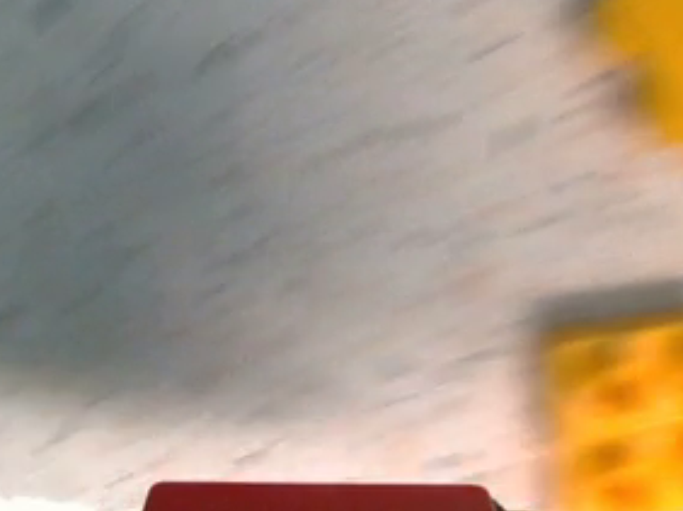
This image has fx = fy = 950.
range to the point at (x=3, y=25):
13 centimetres
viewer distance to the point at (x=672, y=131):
15 centimetres
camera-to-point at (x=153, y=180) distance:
14 centimetres
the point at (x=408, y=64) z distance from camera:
14 centimetres
